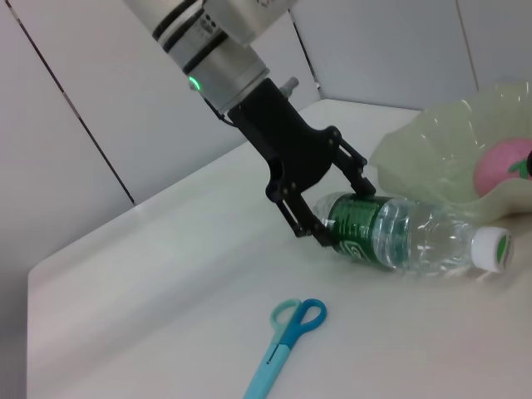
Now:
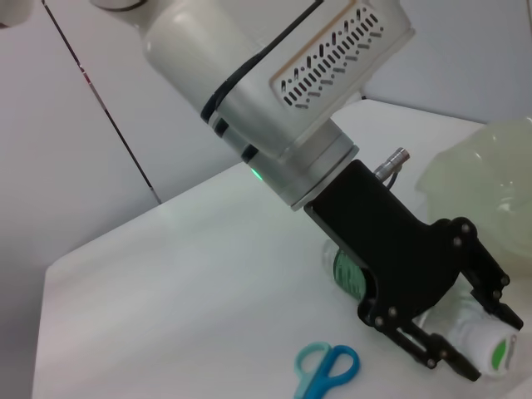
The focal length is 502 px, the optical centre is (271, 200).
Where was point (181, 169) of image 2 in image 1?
[155, 170]
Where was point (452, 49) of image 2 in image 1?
[396, 46]
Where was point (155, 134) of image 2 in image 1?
[128, 138]
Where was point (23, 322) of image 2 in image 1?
[8, 325]
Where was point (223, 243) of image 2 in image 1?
[199, 231]
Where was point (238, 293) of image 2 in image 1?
[217, 270]
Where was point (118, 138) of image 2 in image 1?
[93, 143]
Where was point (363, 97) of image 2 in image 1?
[323, 97]
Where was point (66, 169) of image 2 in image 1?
[45, 174]
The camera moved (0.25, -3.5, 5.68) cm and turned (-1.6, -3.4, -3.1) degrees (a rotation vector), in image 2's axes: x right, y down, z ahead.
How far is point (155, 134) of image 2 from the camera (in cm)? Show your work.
In image 1: (128, 138)
Lens distortion: small
Without the rotation = (128, 138) rotated by (1.6, 3.4, 3.1) degrees = (163, 118)
Shift in y = 118 − 134 = -16 px
Pixels from centre = 118 − 200 = -82 px
Depth = (focal length × move down − pixels from centre × move ahead) ÷ shift = (502 × (-3.5) − (-82) × 5.68) ÷ (-16) = (-1757 − (-465.76)) ÷ (-16) = -1291.24 ÷ (-16) = 80.7 cm
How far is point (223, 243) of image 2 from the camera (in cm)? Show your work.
In image 1: (199, 231)
Lens distortion: small
Without the rotation = (199, 231) rotated by (1.6, 3.4, 3.1) degrees = (228, 214)
Shift in y = 214 − 243 = -29 px
Pixels from centre = 214 − 200 = 14 px
Depth = (focal length × move down − pixels from centre × move ahead) ÷ shift = (502 × (-3.5) − 14 × 5.68) ÷ (-29) = (-1757 − 79.52) ÷ (-29) = -1836.52 ÷ (-29) = 63.3 cm
